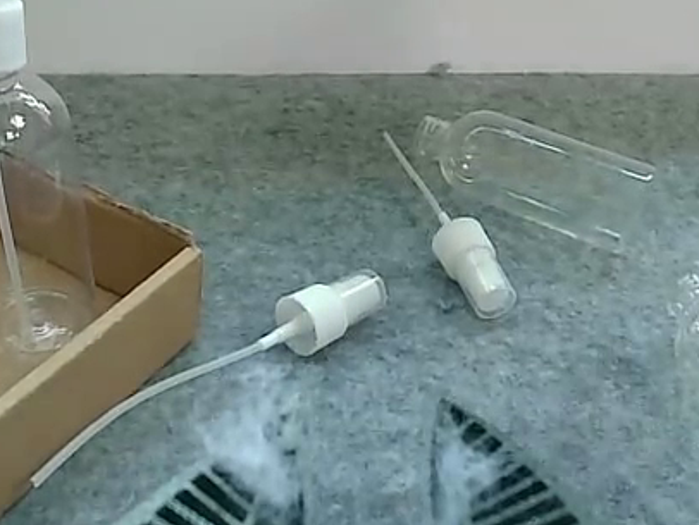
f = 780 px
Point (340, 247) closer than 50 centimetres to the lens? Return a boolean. true
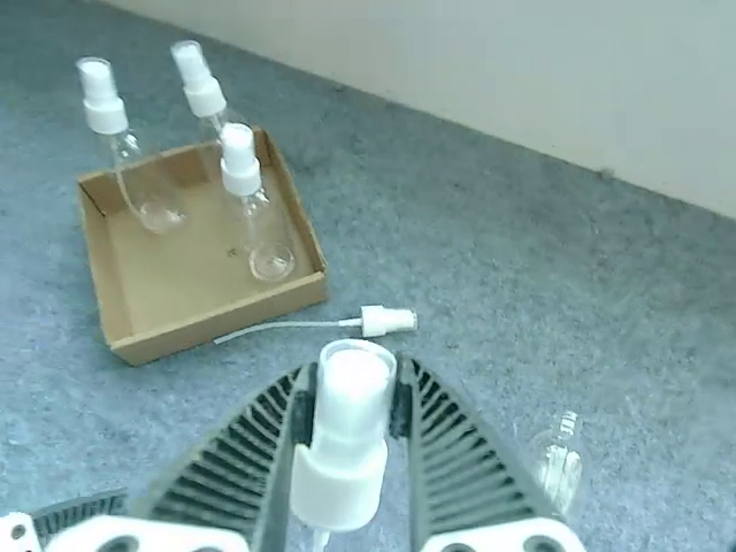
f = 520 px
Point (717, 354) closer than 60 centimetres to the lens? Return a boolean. true
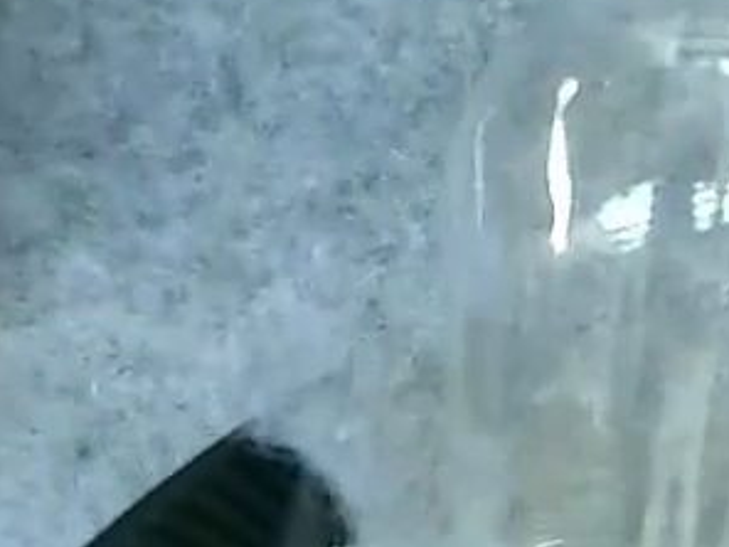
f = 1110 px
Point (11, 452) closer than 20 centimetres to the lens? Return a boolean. true
